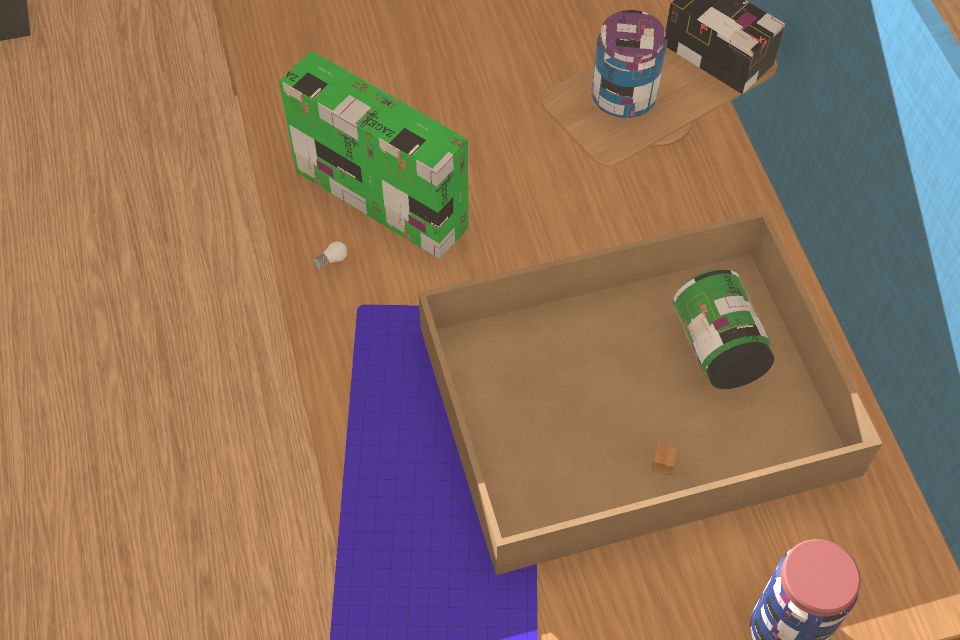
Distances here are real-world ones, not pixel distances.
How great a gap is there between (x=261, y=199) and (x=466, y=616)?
572mm

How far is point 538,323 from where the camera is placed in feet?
4.712

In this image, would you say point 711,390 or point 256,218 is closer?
point 711,390

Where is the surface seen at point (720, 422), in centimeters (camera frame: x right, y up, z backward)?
(25.7, -11.0, -137.1)

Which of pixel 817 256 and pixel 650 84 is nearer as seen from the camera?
pixel 650 84

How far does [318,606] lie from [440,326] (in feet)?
2.127

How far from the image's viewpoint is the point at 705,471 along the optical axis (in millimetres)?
1340

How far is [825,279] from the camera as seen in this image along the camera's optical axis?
1601 mm

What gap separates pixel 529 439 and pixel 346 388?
0.683ft

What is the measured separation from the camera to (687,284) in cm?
138.4

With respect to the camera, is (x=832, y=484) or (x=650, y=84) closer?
(x=832, y=484)

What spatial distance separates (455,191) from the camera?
1422mm

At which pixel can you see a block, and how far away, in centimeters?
(664, 459), 132.3 centimeters

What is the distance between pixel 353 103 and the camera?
140.1 centimetres

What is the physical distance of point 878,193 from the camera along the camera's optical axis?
141.2 centimetres

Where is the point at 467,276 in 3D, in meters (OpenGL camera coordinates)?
(-0.014, 0.050, -1.477)

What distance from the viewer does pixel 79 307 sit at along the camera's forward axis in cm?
216.4

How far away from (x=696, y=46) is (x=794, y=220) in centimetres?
27.5
